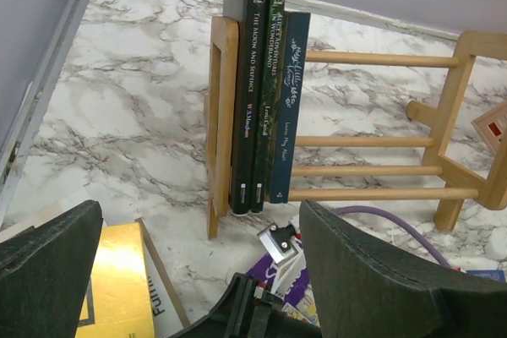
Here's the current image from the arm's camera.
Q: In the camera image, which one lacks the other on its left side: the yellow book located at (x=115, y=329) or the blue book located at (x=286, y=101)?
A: the yellow book
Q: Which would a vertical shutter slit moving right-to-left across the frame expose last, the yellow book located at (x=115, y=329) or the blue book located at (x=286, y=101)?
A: the yellow book
